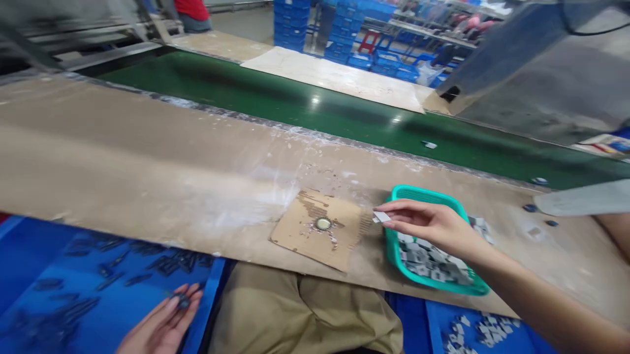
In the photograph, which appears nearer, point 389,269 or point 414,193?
point 389,269

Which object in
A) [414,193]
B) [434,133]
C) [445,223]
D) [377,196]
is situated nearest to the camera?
[445,223]

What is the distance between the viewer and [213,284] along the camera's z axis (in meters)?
0.302

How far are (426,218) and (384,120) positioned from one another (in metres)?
0.500

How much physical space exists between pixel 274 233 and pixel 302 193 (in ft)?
0.378

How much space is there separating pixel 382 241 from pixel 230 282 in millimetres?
346

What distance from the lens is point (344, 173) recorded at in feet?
1.275

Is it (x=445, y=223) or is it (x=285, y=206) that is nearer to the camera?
(x=445, y=223)

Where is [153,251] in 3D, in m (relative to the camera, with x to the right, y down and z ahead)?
(-0.389, 0.250, 0.396)

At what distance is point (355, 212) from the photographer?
0.322m

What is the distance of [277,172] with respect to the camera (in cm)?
35.6

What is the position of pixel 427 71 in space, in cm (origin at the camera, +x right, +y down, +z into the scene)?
(194.5, -223.5, 250.2)

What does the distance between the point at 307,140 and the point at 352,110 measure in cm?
27.4

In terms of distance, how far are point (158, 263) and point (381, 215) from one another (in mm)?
540

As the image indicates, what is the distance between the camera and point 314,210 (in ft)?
1.026

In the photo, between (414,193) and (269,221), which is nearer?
(269,221)

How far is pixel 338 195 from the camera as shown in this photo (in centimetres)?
34.8

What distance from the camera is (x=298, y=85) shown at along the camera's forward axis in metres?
0.614

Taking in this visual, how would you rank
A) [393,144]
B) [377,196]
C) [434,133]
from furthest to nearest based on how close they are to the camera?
[434,133] > [393,144] > [377,196]

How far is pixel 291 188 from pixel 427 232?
0.783 ft

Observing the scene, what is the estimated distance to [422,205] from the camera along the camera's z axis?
8.49 inches

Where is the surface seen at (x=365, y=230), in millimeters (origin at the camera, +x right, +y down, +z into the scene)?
(114, 138, 304)

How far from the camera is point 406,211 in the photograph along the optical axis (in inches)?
9.71
